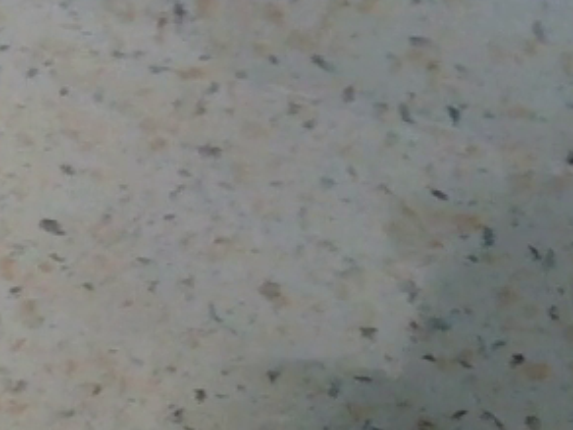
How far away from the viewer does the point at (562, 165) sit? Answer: Measured from the camera, the point at (562, 165) is 11.1 cm away.
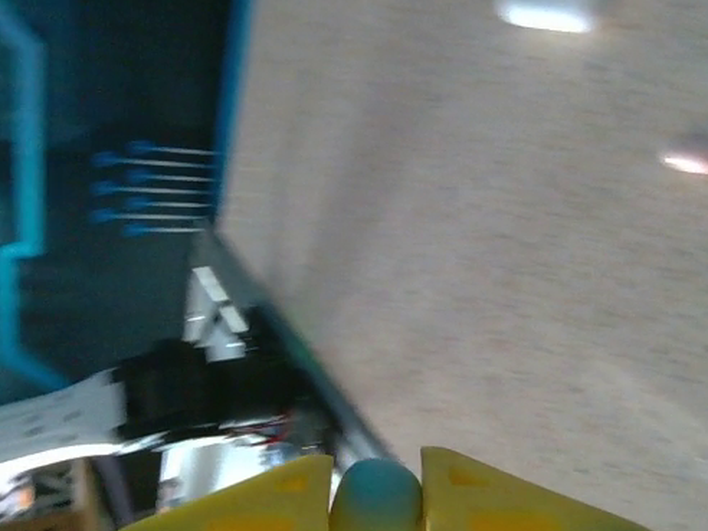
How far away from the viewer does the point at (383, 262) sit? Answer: Measured from the camera, the point at (383, 262) is 41.2 cm away.
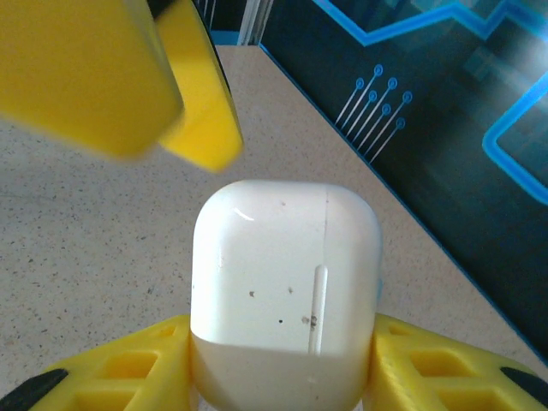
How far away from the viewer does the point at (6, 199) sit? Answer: Measured from the camera, the point at (6, 199) is 35.1 cm away.
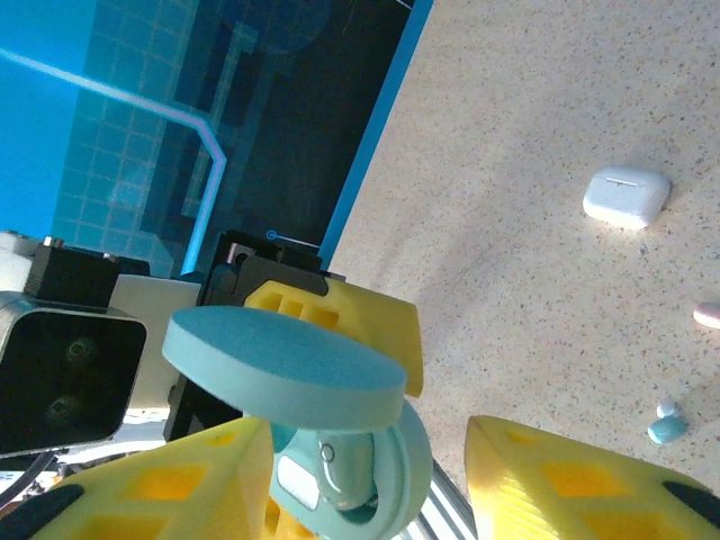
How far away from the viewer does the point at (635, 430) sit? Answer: Measured from the camera, the point at (635, 430) is 31.8 cm away.
